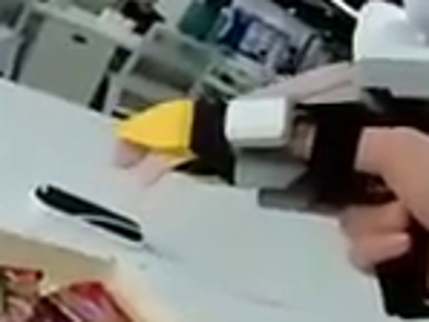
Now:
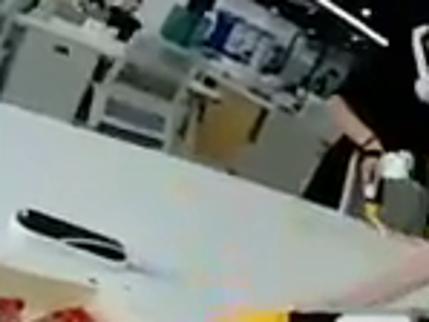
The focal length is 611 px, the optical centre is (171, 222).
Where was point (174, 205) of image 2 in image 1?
[190, 192]
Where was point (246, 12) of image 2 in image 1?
[262, 11]
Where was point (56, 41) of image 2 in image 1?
[73, 30]
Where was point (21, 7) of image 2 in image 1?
out of view
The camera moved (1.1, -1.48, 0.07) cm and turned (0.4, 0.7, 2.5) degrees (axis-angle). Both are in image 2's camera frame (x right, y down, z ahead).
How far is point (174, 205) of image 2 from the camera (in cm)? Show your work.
In image 1: (190, 192)
Lens distortion: small
Without the rotation = (190, 192) rotated by (-0.4, -0.7, -2.5) degrees = (181, 196)
Shift in y = 196 - 205 = -9 px, too small to triangulate
Estimated depth ≈ 92.0 cm
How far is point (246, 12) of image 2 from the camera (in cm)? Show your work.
In image 1: (262, 11)
Lens distortion: too large to triangulate
Estimated depth ≈ 541.8 cm
